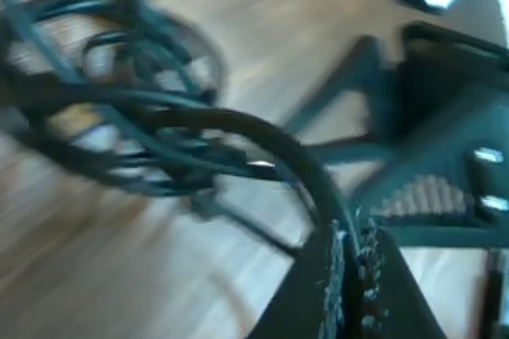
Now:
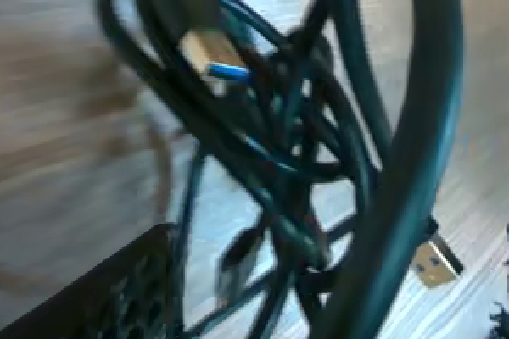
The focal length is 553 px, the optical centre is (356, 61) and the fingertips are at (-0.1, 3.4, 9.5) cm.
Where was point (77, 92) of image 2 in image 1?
[50, 196]
